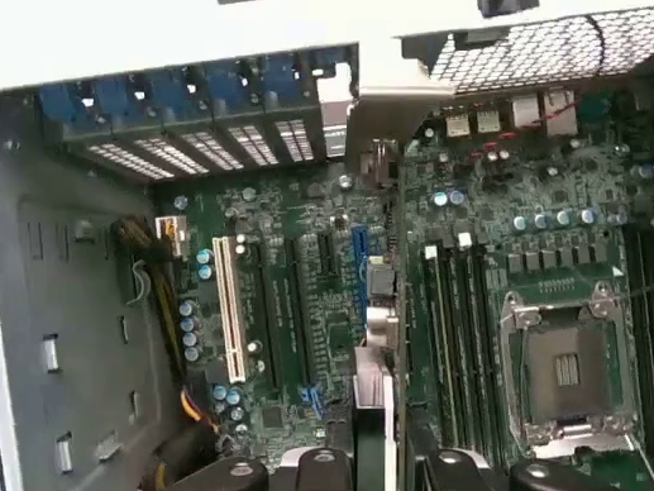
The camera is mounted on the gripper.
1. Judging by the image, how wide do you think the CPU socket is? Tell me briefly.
About 77 millimeters across.
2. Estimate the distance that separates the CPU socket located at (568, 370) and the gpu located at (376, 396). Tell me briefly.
About 205 millimeters, straight-line.
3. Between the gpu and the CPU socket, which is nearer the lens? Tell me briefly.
Pretty sure it's the gpu.
